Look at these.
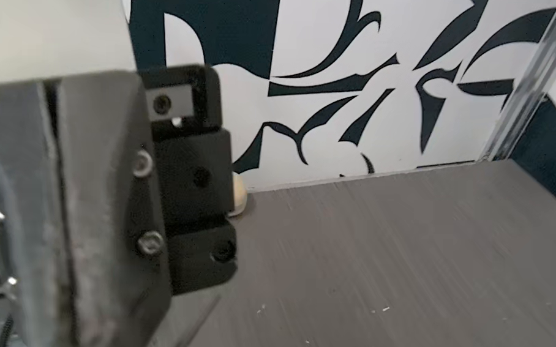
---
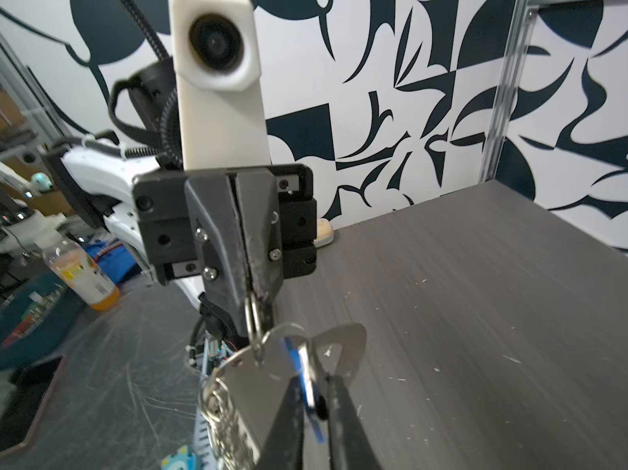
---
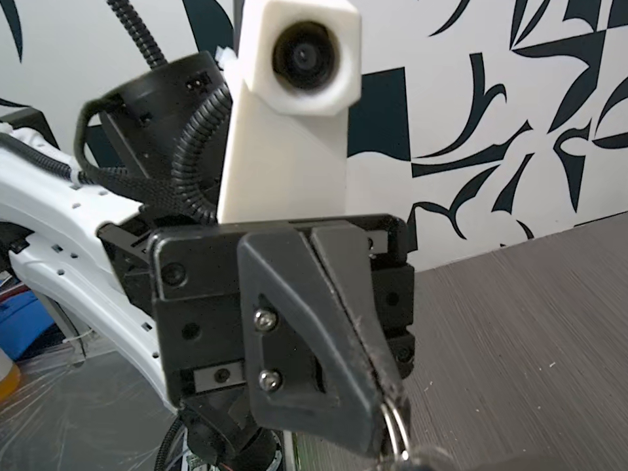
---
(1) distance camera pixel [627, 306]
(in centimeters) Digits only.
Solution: 55.0
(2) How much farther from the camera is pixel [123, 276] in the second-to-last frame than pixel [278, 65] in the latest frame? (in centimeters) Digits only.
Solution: 56.4
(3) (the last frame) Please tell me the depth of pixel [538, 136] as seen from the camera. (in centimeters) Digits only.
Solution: 70.6
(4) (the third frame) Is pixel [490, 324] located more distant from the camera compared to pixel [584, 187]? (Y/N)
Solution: N
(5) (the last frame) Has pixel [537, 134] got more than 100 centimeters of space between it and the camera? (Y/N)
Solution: N
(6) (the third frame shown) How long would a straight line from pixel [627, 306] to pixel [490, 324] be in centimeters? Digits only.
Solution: 20.2
